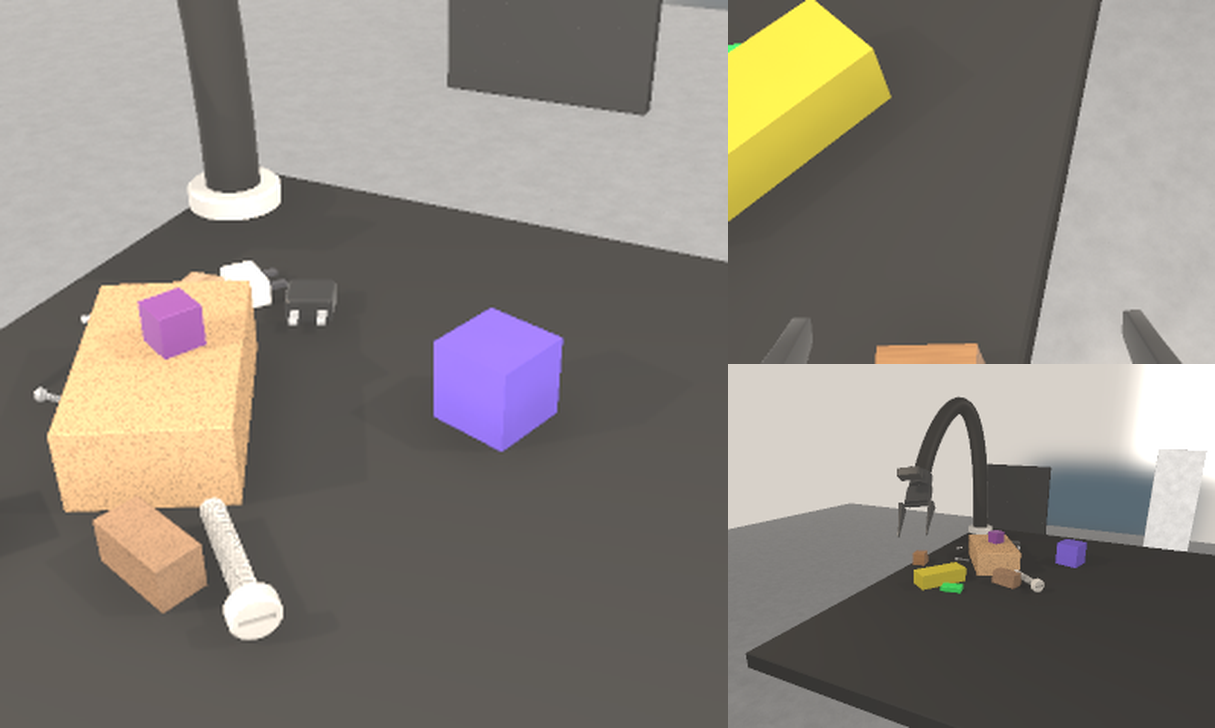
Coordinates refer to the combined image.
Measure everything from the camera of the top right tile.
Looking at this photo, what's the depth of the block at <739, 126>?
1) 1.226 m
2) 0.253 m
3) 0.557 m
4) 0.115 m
2
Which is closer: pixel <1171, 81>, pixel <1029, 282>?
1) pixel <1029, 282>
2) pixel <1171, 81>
1
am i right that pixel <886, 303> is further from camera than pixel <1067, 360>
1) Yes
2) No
2
